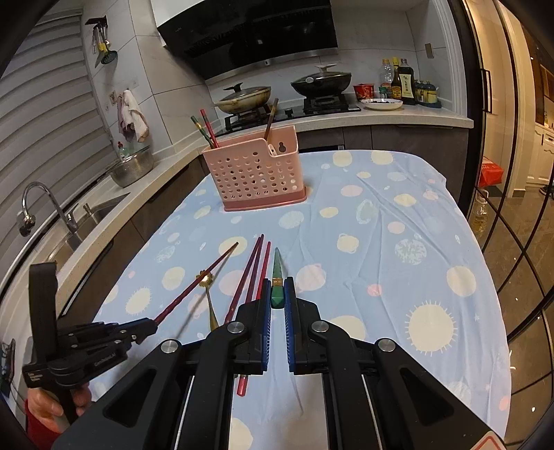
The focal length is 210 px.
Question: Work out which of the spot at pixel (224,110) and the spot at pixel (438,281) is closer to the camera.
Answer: the spot at pixel (438,281)

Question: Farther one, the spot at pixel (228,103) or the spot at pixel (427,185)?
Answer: the spot at pixel (228,103)

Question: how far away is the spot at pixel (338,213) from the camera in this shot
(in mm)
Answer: about 375 mm

